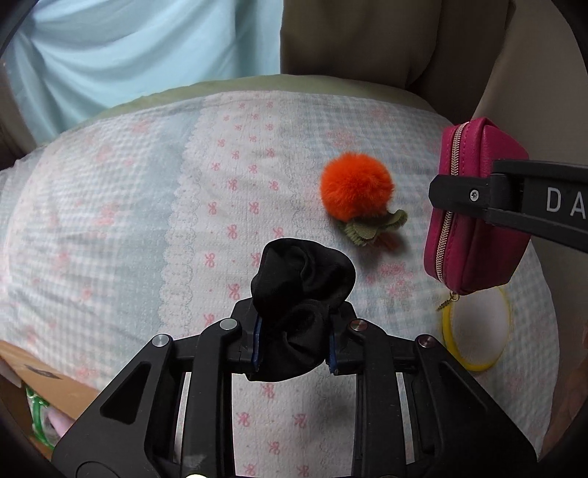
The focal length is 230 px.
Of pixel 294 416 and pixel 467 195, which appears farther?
pixel 294 416

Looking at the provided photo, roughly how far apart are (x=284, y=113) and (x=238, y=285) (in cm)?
27.3

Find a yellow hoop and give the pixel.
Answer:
(474,364)

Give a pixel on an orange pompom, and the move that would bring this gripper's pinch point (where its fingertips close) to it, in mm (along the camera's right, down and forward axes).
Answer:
(355,185), offset (52, -71, 54)

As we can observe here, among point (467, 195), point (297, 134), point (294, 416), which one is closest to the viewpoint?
point (467, 195)

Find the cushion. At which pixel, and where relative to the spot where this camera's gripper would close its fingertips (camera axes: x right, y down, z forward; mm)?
(110, 221), offset (-226, -43, 81)

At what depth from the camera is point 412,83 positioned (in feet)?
1.489

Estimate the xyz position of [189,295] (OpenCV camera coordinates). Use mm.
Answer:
(-93, 60, 178)

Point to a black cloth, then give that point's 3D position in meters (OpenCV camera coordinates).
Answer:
(303, 291), at (0.004, 0.025, 0.088)

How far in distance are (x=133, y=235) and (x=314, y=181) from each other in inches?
8.40

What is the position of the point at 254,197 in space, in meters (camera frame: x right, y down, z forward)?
(-0.042, -0.032, 0.236)

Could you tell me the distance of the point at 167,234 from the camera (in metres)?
0.207

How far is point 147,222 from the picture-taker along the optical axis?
0.701 ft

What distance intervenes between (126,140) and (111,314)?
0.300 m

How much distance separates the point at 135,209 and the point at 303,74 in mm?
480

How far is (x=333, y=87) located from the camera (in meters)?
0.402

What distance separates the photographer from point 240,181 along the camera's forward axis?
0.810ft

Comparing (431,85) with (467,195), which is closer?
(467,195)

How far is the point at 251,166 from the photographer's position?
0.855ft

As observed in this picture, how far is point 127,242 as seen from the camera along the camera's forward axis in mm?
199

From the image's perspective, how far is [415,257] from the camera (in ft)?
0.670
